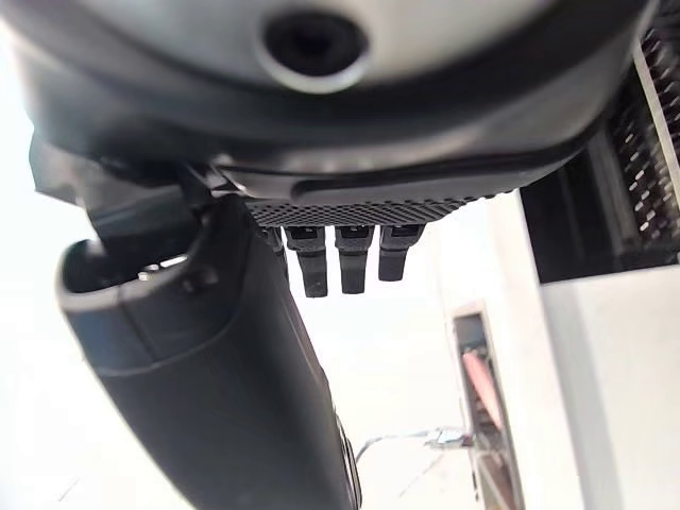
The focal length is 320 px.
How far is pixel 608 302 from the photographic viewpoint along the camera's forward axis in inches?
15.15

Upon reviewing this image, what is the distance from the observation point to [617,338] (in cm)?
37.4

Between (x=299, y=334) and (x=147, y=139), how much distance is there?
4.6 cm

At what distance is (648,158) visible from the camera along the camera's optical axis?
43.2 centimetres

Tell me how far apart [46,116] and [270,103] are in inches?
1.26

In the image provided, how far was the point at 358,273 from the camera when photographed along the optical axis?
0.192 m

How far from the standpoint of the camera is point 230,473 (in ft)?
0.204

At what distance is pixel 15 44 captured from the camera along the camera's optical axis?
0.039 m

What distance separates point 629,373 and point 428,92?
0.476 meters

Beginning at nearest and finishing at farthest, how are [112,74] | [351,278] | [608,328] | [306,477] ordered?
[112,74] < [306,477] < [351,278] < [608,328]

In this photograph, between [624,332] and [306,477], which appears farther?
[624,332]

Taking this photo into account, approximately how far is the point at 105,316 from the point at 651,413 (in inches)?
20.68

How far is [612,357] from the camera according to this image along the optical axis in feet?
1.209

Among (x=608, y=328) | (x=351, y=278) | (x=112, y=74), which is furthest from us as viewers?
(x=608, y=328)

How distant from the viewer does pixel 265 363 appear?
0.060 m

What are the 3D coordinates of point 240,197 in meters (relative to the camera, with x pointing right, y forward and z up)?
(-0.019, 0.064, 0.014)

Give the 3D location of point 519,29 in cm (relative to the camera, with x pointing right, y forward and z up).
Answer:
(2.4, 4.2, 3.1)

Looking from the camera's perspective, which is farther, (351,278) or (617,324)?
(617,324)

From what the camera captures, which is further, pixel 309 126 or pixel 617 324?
pixel 617 324

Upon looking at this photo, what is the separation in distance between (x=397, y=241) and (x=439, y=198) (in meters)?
0.098

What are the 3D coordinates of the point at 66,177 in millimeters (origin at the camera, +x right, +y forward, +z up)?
(-42, 50, 14)

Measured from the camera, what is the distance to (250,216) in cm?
6.6

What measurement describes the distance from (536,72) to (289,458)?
81 mm
